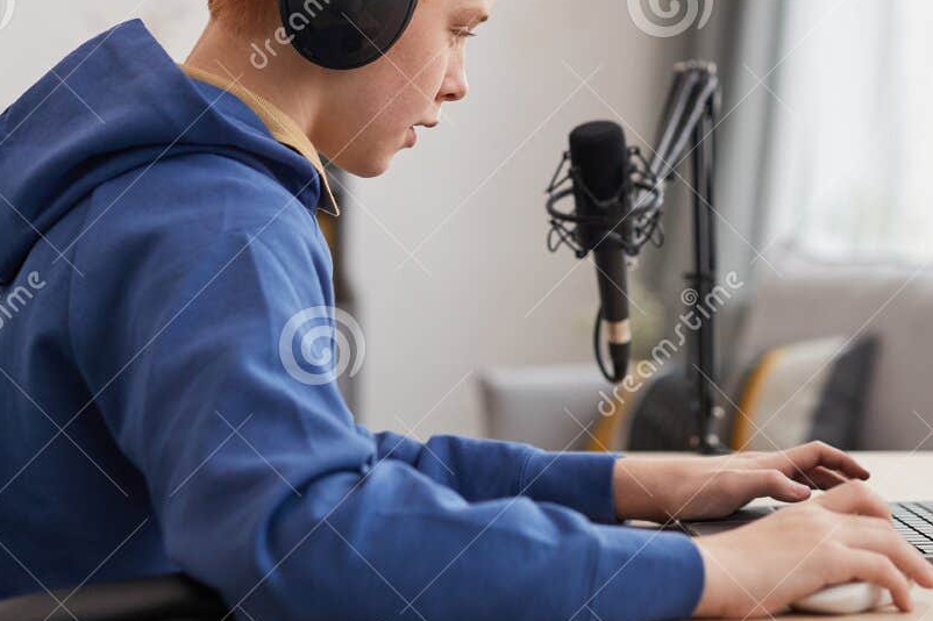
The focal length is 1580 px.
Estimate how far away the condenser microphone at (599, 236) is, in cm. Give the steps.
Edges: (597, 121), (610, 382)
Physical size across the view ≈ 24.3 cm
Size in pixels = √((610 − 597)² + (382 − 121)²) = 261 px
Depth = focal length × physical size / size in pixels = 1580 × 24.3 / 261 = 147.1 cm
